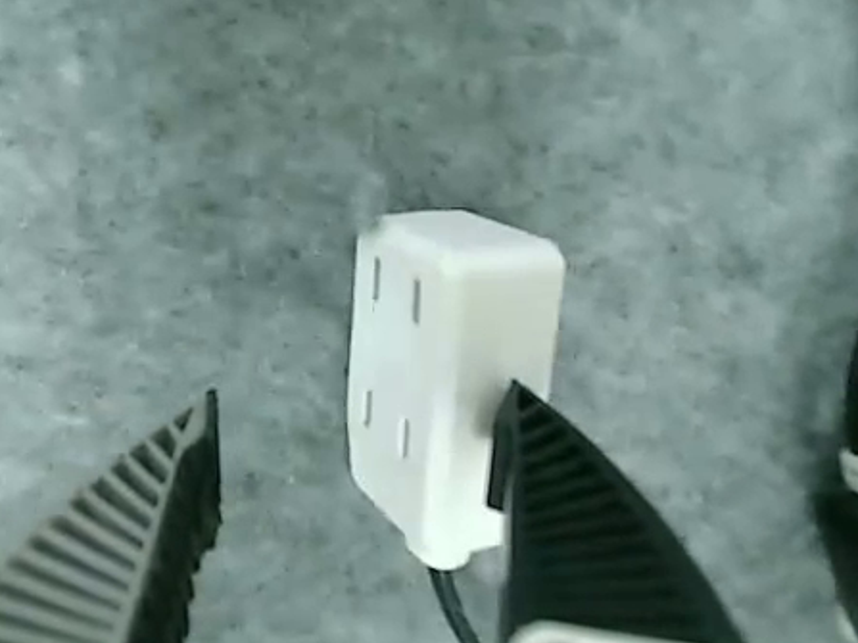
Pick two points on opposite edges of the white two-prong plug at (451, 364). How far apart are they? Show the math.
True span ≈ 5.5 cm
Edges: (433, 566), (465, 212)
Span in pixels = sqrt((465 - 433)^2 + (566 - 212)^2) = 355 px
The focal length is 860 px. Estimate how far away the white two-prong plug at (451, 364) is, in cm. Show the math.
Distance = focal length * true span / span in pixels = 860 * 5.5 / 355 = 13.3 cm
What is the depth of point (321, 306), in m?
0.147
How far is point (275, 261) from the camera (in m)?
0.144
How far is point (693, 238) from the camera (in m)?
0.149
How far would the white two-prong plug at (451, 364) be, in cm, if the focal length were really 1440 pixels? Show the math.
Distance = focal length * true span / span in pixels = 1440 * 5.5 / 355 = 22.3 cm
